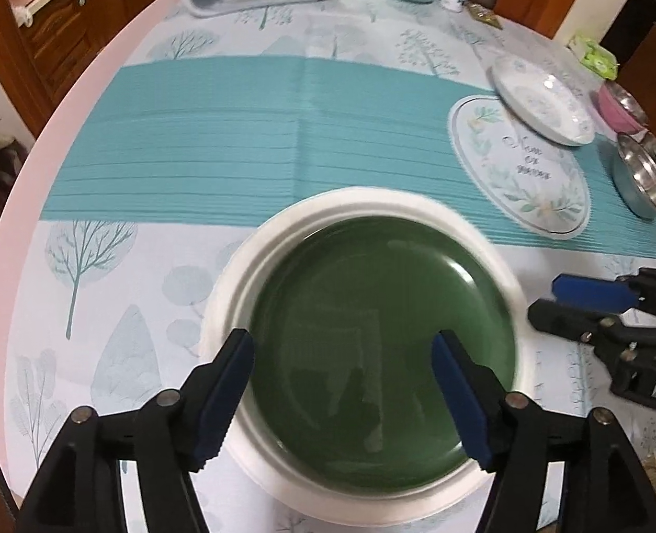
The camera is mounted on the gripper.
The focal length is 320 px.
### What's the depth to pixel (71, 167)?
Depth: 23.1 cm.

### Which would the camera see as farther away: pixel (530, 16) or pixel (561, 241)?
Pixel (530, 16) lies farther out.

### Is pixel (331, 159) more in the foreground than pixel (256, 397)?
No.

